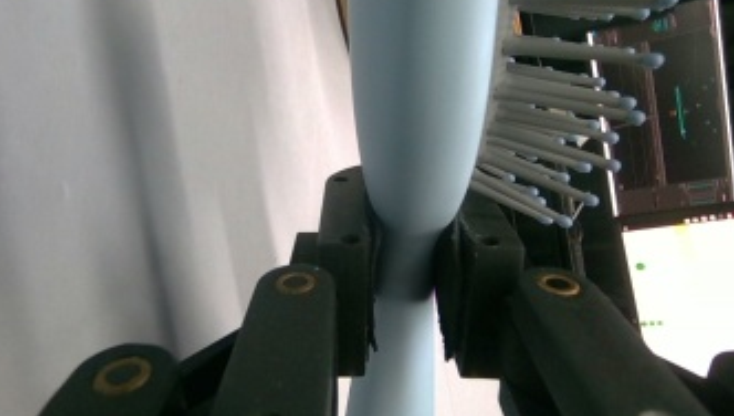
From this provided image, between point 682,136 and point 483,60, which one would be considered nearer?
point 483,60

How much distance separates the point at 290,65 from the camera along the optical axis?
6.85 inches

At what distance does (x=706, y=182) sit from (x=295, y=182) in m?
1.762

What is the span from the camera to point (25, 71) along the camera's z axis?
0.279 feet

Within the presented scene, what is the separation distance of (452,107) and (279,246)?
94 millimetres

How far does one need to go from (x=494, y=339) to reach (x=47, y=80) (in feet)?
0.307

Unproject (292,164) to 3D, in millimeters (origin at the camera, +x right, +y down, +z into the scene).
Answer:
(-26, -15, 167)

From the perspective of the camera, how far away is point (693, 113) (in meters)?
1.537

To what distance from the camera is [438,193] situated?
82 mm

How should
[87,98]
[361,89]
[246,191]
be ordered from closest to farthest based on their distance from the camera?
[361,89] < [87,98] < [246,191]

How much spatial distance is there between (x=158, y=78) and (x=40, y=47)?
0.028 meters

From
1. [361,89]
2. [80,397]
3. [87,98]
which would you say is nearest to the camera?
[80,397]

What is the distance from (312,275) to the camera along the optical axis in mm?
73

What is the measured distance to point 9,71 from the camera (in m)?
0.083

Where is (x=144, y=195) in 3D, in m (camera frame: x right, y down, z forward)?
(-0.050, -0.003, 0.106)

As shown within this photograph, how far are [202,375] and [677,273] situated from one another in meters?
1.796

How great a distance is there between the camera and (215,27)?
13.7cm

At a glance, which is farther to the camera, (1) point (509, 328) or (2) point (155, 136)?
(2) point (155, 136)

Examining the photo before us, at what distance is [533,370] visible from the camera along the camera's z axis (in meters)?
0.069

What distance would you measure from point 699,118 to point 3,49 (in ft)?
6.091

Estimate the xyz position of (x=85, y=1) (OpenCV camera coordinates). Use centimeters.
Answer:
(-5.9, -4.3, 9.8)

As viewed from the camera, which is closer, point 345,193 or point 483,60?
point 483,60

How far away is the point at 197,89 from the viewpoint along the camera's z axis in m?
0.127
